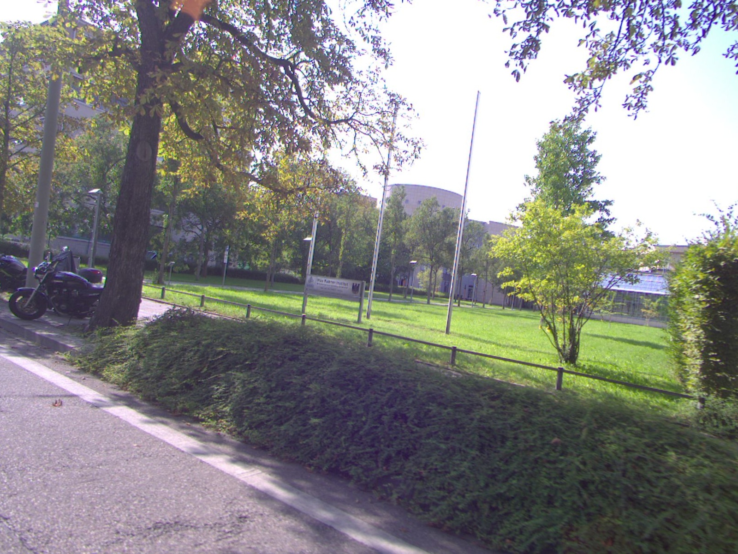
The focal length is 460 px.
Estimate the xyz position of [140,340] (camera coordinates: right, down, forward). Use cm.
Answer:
(-314, 85, 649)

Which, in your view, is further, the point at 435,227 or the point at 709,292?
the point at 435,227

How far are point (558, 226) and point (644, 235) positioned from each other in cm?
219

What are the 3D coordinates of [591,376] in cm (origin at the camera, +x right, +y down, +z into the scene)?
(478, 205, 941)

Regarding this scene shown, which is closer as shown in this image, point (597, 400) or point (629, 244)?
point (597, 400)

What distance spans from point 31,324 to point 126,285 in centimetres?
188

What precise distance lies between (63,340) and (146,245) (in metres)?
2.06

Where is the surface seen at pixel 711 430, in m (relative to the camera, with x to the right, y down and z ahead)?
(5.00, 2.14, 6.26)

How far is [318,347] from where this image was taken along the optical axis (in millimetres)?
5421

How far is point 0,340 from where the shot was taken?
7476 mm

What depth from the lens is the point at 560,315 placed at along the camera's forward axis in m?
11.1

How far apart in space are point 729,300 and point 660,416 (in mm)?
2177

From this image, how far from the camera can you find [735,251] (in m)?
6.67

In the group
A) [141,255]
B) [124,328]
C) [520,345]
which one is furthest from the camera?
[520,345]

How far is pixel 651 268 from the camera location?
9500 millimetres

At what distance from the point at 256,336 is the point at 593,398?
5603 mm

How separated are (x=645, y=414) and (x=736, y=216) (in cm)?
422

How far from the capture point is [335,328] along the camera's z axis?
12076 millimetres

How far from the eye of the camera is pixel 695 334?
7.34 metres

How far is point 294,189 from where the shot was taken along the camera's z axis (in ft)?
42.6

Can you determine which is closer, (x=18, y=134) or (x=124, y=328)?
(x=124, y=328)

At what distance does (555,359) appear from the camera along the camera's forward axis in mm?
10825

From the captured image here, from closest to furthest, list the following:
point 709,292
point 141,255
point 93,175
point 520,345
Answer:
1. point 709,292
2. point 141,255
3. point 520,345
4. point 93,175
